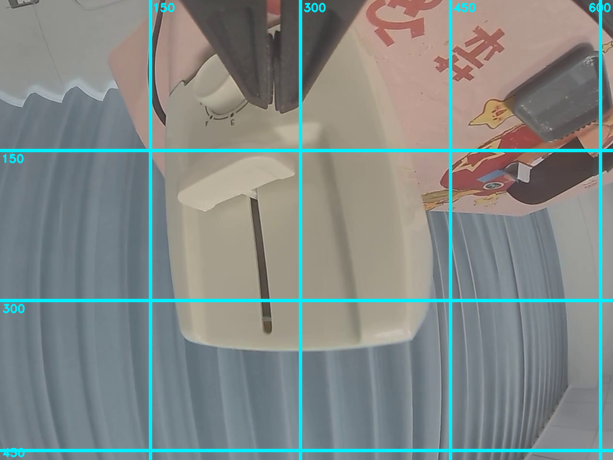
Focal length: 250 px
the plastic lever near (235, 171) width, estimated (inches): 0.8
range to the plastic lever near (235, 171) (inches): 3.8
